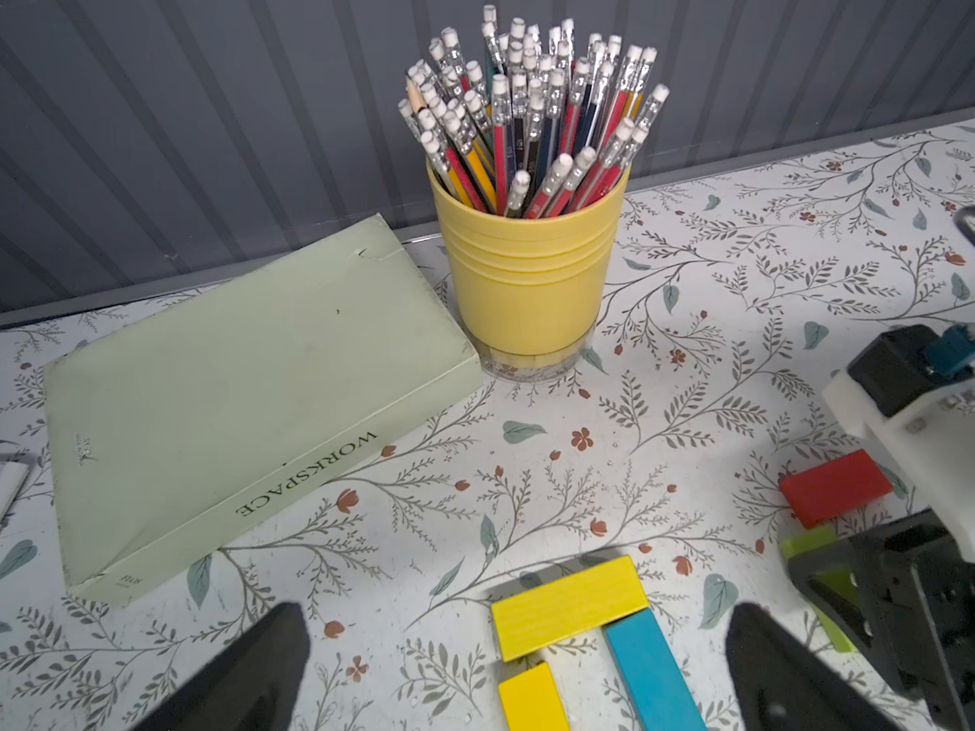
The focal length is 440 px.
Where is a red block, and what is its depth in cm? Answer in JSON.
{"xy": [842, 484], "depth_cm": 29.0}
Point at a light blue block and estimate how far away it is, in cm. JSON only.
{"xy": [670, 718], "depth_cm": 23.2}
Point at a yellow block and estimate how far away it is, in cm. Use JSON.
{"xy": [587, 600], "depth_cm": 26.2}
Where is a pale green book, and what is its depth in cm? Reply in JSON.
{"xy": [218, 408], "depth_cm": 30.5}
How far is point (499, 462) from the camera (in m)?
0.322
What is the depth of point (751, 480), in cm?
31.0
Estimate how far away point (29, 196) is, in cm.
37.2
